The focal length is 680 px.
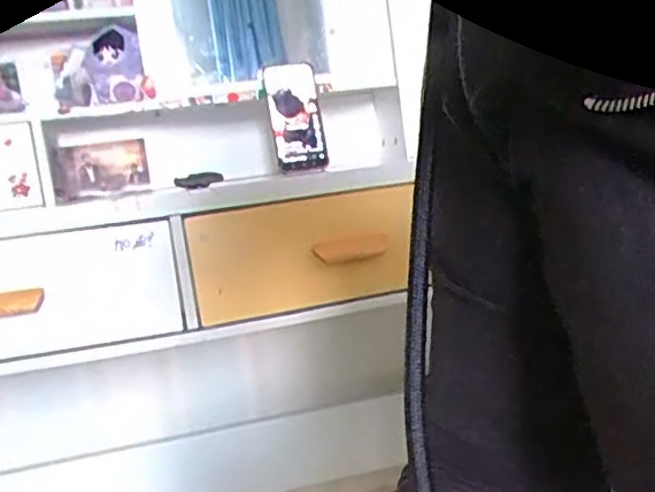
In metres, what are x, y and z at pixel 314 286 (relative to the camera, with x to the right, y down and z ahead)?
(-0.015, 0.047, 0.784)

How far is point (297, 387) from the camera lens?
1201 mm

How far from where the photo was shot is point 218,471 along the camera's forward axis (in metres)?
1.15

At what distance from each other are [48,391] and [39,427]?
6.4 centimetres

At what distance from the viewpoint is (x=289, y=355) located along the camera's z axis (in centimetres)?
119.5

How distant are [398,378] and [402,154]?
448mm

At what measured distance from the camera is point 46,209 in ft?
3.19

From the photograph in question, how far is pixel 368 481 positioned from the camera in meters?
1.23

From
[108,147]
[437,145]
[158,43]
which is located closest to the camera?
[437,145]

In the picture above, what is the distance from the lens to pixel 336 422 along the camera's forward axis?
3.976ft

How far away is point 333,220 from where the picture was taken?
810mm

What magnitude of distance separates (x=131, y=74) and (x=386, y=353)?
65.0 centimetres

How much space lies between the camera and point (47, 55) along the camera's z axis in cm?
100.8

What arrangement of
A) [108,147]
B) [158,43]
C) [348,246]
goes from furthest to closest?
[108,147] → [158,43] → [348,246]

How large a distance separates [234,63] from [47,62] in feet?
0.92

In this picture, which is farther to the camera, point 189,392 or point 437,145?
point 189,392

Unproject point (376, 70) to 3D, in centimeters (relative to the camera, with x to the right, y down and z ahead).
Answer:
(7.3, -26.3, 102.8)

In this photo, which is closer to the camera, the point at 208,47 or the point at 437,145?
the point at 437,145

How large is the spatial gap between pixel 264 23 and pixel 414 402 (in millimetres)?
863

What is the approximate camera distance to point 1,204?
91.3cm

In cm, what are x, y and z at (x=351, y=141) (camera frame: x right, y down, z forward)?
(3.9, -17.2, 112.8)

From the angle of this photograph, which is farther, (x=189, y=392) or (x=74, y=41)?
(x=189, y=392)

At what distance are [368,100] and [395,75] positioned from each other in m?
0.11
